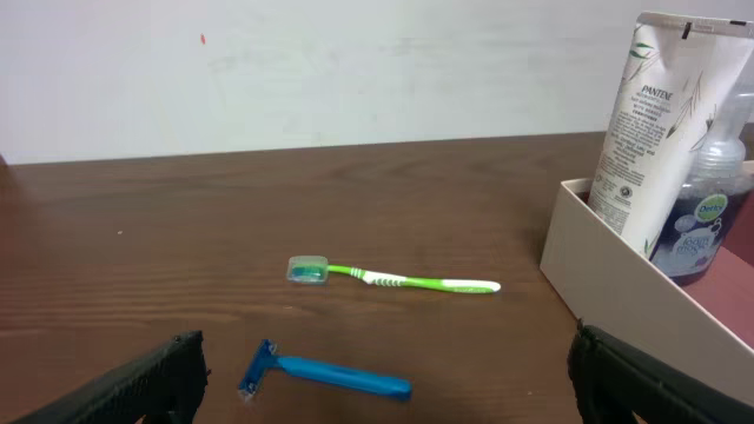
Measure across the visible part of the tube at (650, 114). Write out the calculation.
Physical size ≈ 5.4 cm
Edge pixels: (617, 98), (700, 140)
Size in pixels = sqrt((700 - 617)^2 + (140 - 98)^2) = 93 px
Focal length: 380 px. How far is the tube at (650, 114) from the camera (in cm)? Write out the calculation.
Depth = focal length * physical size / size in pixels = 380 * 5.4 / 93 = 22.1 cm
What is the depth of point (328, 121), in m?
0.58
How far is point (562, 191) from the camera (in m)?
0.30
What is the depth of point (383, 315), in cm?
31.5
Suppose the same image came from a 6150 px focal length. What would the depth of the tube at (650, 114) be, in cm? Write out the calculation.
Depth = focal length * physical size / size in pixels = 6150 * 5.4 / 93 = 357.1 cm
